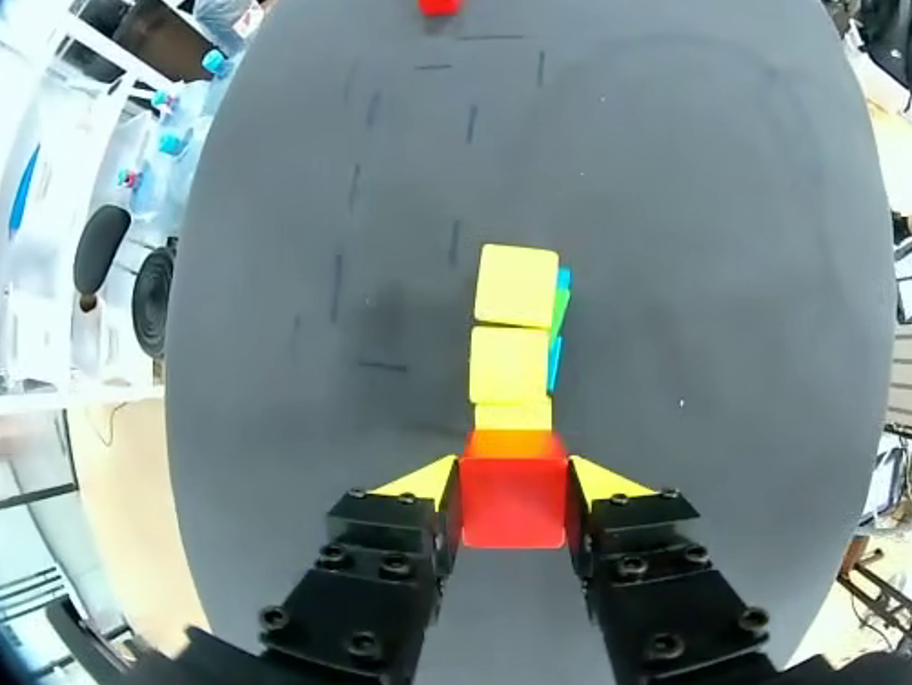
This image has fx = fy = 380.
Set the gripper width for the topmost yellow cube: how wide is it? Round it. I'd put it at 3 centimetres.
